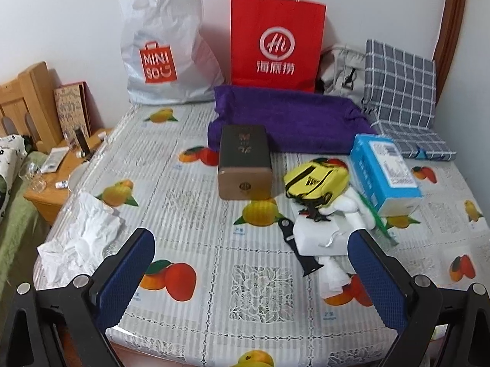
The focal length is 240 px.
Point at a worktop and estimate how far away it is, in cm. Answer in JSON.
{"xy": [193, 204], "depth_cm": 36.2}
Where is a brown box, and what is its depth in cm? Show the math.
Pixel: (243, 161)
Edge pixels: (218, 162), (271, 162)
Span in pixels = 271 − 218 = 53 px
Real span ≈ 7.8 cm
Distance from the camera = focal length × real span ÷ span in pixels = 240 × 7.8 ÷ 53 = 35.3 cm
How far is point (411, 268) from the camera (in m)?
0.279
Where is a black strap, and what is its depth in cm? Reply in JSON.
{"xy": [299, 252], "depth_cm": 28.2}
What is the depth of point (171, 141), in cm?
47.3
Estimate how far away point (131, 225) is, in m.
0.320
